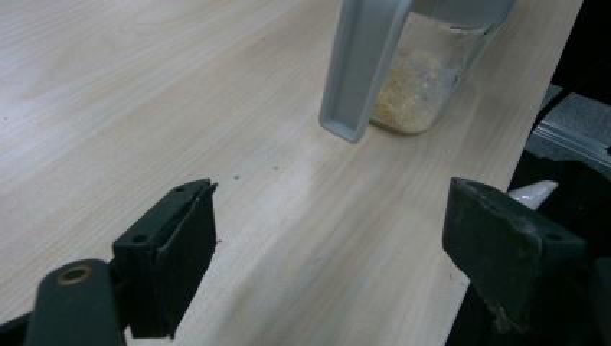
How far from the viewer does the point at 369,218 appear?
0.491 feet

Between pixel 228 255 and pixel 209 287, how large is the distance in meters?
0.01

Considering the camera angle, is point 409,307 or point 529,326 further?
point 409,307

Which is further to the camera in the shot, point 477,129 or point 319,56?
point 319,56

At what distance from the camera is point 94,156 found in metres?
0.15

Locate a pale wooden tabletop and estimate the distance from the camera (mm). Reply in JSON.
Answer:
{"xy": [143, 92], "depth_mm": 183}

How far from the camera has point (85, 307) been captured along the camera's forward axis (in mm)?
51

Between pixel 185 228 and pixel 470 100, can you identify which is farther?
pixel 470 100

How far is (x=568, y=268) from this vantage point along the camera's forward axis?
6.3 centimetres

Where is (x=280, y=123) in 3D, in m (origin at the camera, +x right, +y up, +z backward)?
(-0.015, 0.029, -0.179)

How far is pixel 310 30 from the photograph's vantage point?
0.24 m

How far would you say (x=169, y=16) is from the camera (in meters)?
0.23

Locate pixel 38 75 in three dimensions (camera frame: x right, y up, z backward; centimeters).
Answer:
(-15.8, 5.8, -18.3)

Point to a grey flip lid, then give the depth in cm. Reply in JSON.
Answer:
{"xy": [360, 68], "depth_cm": 11.7}

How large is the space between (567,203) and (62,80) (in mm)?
428

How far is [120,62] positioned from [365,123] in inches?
6.43

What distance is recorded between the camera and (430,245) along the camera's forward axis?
144 millimetres

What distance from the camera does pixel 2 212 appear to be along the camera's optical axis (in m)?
0.13

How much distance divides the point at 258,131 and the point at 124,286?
122 mm

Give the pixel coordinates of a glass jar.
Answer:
[421, 80]
